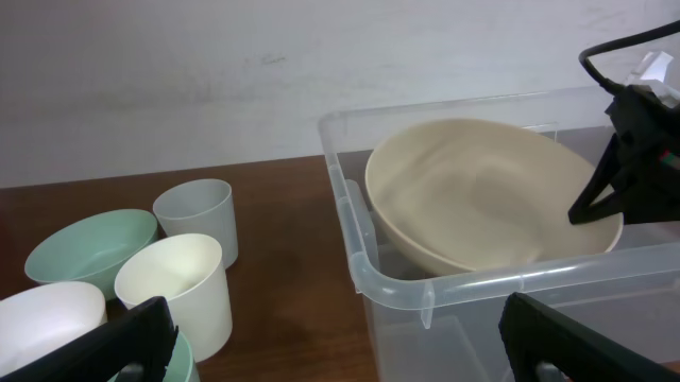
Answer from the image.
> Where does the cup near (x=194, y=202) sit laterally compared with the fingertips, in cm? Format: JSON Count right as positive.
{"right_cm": -15.9}
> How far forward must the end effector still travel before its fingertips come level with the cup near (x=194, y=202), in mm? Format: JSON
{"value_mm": 259}
